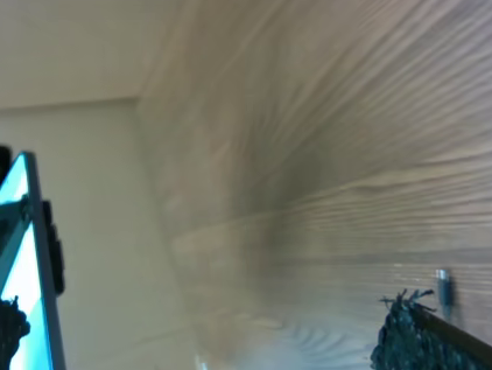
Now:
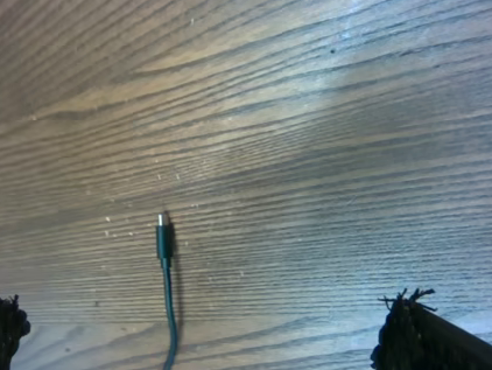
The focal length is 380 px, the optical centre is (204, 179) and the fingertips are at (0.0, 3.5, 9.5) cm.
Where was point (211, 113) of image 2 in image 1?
[485, 197]
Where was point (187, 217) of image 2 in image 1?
[466, 275]
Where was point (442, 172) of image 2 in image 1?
out of view
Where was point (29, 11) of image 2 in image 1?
[341, 118]
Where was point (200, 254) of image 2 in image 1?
[480, 307]
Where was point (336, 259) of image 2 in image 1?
out of view
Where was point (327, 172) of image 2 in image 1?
out of view
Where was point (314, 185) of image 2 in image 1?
out of view
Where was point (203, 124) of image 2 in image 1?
[478, 204]
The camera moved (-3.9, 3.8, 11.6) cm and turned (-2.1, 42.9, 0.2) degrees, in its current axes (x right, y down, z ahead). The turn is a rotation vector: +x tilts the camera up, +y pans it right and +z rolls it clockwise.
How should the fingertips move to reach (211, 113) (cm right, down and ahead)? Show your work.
In image 1: (485, 197)
Lens distortion: small
With the camera's turn undone = (485, 197) rotated by (2.1, -42.9, -0.2) degrees = (161, 180)
Disparity in y = 180 - 113 = 67 px
Pixels from centre = 180 - 179 = 1 px
Depth = (focal length * move down - pixels from centre * move ahead) / disparity = (380 * 3.8 - 1 * 11.6) / 67 = (1444 - 11.6) / 67 = 1432.4 / 67 = 21.4 cm
Right of the camera = (x - centre x) * depth / focal length = (211 - 204) * 21.4 / 380 = 0.4 cm
Down from the camera = (y - centre y) * depth / focal length = (113 - 179) * 21.4 / 380 = -3.7 cm
From the fingertips = (right, down, depth) - fingertips = (0.4, -3.7, 21.4) - (0.0, 3.5, 9.5) = (0.4, -7.2, 11.9) cm
Between the fingers? no
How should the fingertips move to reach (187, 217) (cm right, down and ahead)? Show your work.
In image 1: (466, 275)
Lens distortion: small, but the shift is too small to rely on once the turn is undone
Depth ~ 23.5 cm
Right of the camera = (x - centre x) * depth / focal length = (187 - 204) * 23.5 / 380 = -1.1 cm
Down from the camera = (y - centre y) * depth / focal length = (217 - 179) * 23.5 / 380 = 2.4 cm
From the fingertips = (right, down, depth) - fingertips = (-1.1, 2.4, 23.5) - (0.0, 3.5, 9.5) = (-1.1, -1.1, 14.0) cm
Between the fingers? no
